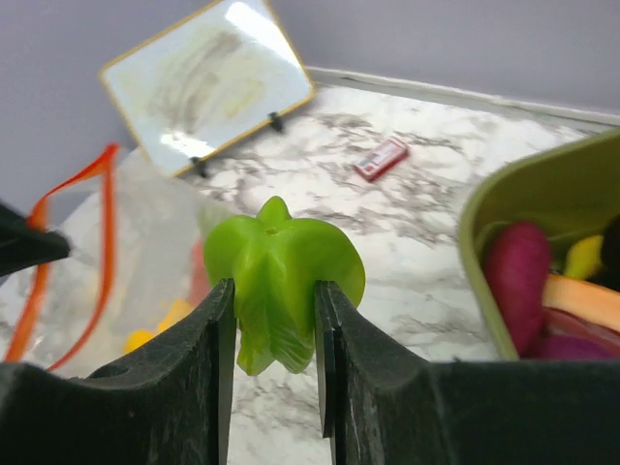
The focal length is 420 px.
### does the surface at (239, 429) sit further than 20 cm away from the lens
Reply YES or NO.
YES

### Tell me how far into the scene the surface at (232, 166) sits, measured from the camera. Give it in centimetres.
The depth is 70 cm.

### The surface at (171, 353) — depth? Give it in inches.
About 3 in.

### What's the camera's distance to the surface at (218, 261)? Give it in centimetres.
Approximately 14 cm.

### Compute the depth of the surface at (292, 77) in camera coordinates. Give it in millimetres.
Estimated at 685 mm.

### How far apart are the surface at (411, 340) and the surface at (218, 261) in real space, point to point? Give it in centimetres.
Straight line: 34 cm.

